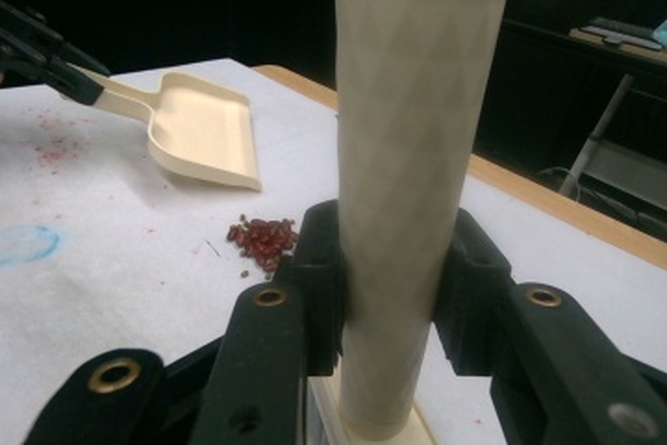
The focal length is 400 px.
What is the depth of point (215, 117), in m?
0.457
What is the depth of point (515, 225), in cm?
39.7
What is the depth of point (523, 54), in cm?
172.7
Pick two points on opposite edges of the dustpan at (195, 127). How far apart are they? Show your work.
Actual span ≈ 15.1 cm
Endpoints: (93, 105), (251, 139)
Span in the image = √((251 − 93)² + (139 − 105)²) = 162 px
